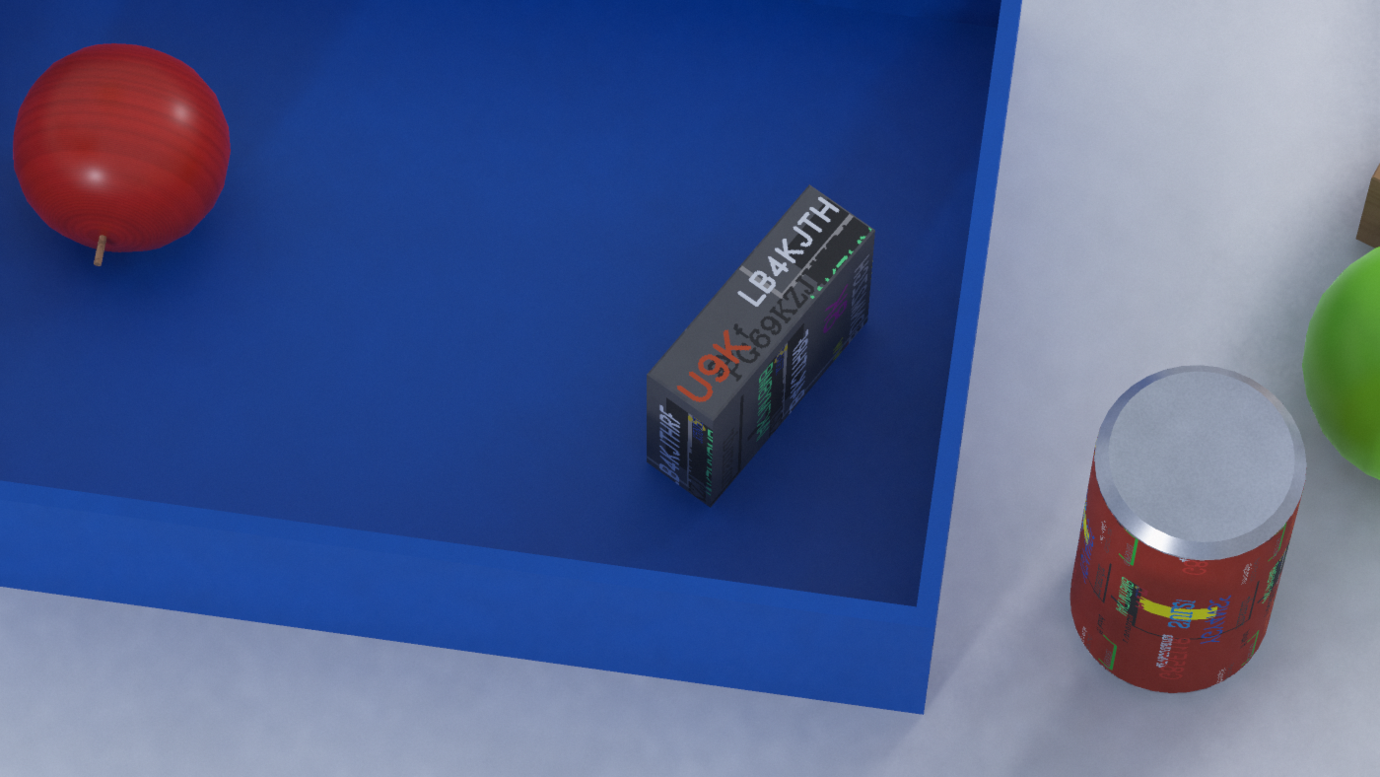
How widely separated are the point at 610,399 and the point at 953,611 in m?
0.136

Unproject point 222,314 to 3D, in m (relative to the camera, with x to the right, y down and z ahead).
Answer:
(-0.157, -0.025, 1.974)

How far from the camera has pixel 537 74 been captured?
79.24 inches

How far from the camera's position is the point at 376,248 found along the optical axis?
1985 millimetres

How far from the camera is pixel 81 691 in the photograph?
192.1cm

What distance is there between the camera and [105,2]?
2.023 m

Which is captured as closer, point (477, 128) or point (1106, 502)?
point (1106, 502)

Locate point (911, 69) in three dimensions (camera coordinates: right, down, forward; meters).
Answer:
(0.076, -0.109, 2.015)

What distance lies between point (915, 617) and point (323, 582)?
193mm

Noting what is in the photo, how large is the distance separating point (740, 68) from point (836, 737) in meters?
0.246

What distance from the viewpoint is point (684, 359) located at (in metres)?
1.890

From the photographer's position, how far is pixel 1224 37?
202.4 centimetres

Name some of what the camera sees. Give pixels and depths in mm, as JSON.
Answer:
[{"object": "can", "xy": [1186, 528], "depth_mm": 1816}]

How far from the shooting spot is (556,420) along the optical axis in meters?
1.959

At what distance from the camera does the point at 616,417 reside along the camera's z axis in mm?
1960

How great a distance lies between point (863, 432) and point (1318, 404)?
0.152m

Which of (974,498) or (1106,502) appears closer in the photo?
(1106,502)
